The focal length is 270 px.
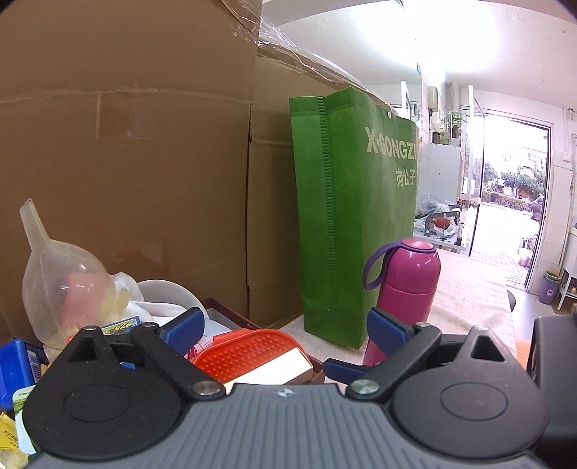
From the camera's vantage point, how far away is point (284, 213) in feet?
1.296

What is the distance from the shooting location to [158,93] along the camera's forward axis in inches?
8.05

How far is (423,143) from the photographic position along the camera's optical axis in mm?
1374

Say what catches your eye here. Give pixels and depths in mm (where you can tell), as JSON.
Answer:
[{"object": "pink flask", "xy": [402, 284], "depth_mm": 237}, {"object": "clear funnel", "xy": [61, 281]}, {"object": "green bag", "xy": [346, 216], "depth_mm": 317}]

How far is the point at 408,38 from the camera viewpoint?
1239 mm

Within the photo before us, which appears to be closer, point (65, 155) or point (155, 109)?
point (65, 155)

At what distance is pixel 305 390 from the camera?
0.197ft

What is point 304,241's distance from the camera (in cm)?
35.9

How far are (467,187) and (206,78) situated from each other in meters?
1.942

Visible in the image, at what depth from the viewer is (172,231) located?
0.866ft

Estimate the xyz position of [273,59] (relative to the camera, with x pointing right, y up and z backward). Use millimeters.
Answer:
(-17, 255, -302)

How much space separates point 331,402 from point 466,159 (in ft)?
7.356

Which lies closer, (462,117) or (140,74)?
(140,74)

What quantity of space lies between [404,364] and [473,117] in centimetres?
229.8

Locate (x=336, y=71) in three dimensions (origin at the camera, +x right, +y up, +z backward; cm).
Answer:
(9.4, 32.7, -41.8)

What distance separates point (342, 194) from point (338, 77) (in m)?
0.282

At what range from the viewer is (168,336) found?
96 millimetres
